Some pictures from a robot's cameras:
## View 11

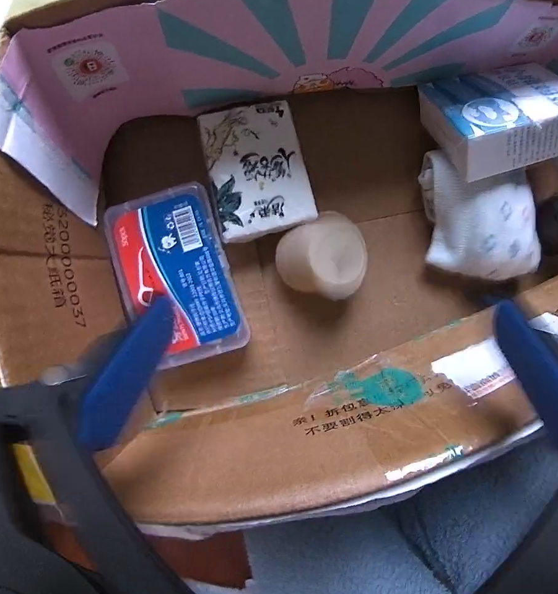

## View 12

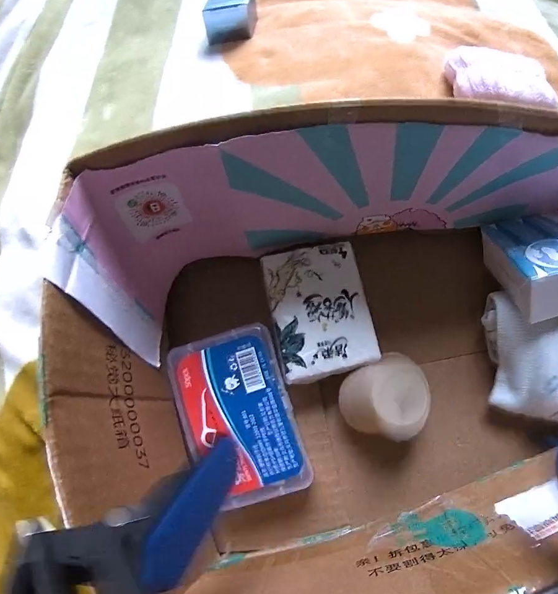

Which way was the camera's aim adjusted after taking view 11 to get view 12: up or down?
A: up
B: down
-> A
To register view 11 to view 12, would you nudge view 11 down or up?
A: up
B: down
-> B
